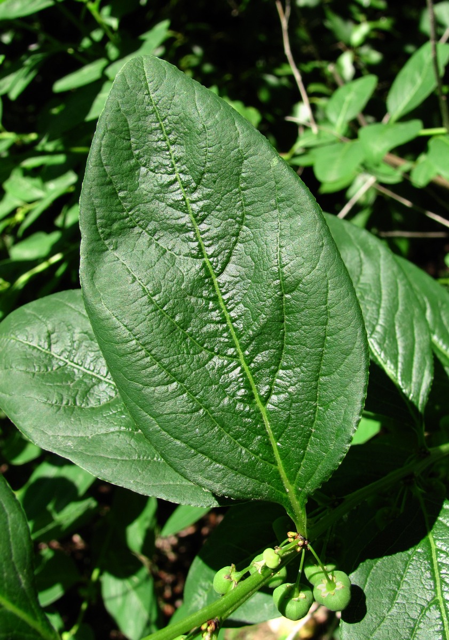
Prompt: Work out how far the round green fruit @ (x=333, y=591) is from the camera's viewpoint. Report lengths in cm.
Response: Approximately 16.3 cm.

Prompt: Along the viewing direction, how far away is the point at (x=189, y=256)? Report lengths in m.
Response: About 0.166 m from the camera.

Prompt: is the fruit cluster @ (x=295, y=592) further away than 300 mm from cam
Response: No.

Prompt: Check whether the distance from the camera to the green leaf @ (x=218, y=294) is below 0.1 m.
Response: No.

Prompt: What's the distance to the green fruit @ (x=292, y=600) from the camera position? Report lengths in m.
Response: 0.163 m from the camera.

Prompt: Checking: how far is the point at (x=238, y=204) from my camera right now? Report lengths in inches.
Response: Depth: 6.4 in.

